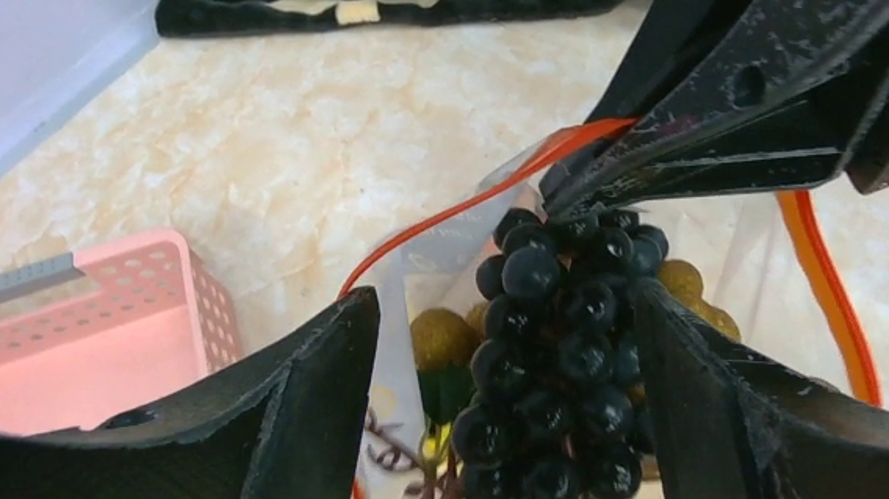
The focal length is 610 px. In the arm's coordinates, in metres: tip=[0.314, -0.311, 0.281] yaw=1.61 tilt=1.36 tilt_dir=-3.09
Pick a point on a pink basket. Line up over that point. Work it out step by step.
Pink basket: pixel (83, 358)
Where the gripper would land: (516, 350)
Gap right in the image ~ -0.300 m
Gap up in the image ~ 0.057 m
Image right, in the arm's axes = (cos(yaw), sin(yaw)) = (cos(1.61), sin(1.61)) = (-0.039, 0.999)
Image up, in the arm's axes = (-sin(yaw), cos(yaw)) = (-0.999, -0.039)
Move = gap right * image right + gap up * image up = -0.300 * (-0.039, 0.999) + 0.057 * (-0.999, -0.039) = (-0.045, -0.302) m
Goal = tip + move = (0.314, -0.311) + (-0.045, -0.302) = (0.269, -0.613) m
Distance to move = sqrt((-0.045)**2 + (-0.302)**2) = 0.305 m
Lined up before moving (within 0.02 m)? 0.305 >= 0.02, so no
